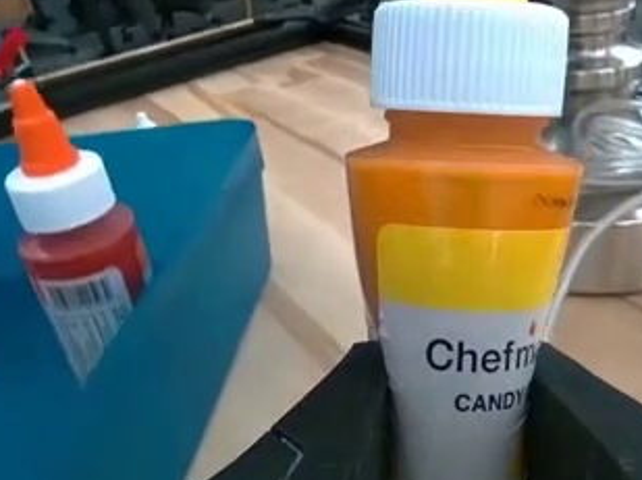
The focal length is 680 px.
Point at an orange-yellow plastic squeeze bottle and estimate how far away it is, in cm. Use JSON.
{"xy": [460, 188], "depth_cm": 8.3}
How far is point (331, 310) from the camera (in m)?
0.287
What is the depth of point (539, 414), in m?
0.091
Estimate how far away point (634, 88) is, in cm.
27.7
